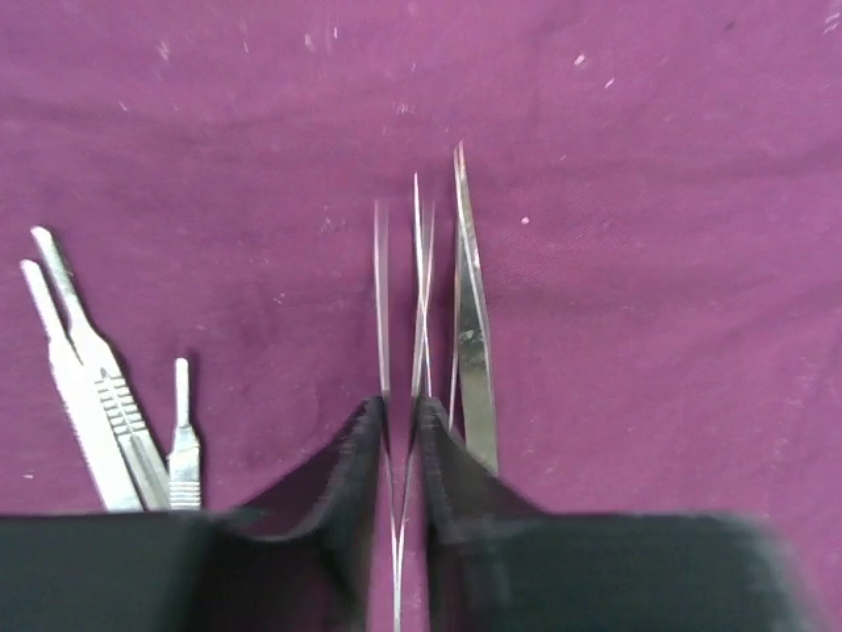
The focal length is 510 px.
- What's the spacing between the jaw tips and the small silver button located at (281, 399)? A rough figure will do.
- This image doesn't seem to have a small silver button in it.
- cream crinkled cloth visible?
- Nope.
